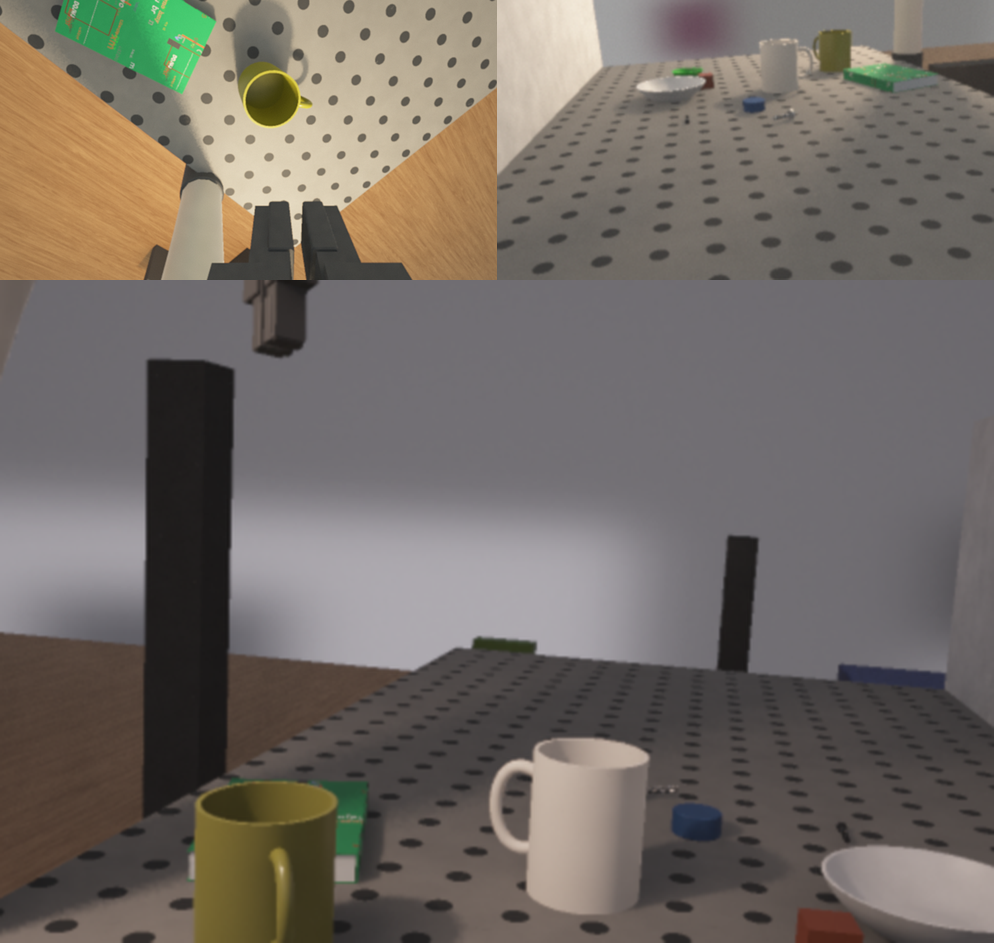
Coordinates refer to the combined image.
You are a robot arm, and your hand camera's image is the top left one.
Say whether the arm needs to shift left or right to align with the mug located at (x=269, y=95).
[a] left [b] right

a

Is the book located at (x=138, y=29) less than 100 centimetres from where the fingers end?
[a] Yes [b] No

a

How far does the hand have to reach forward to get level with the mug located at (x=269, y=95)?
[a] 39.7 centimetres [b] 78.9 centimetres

a

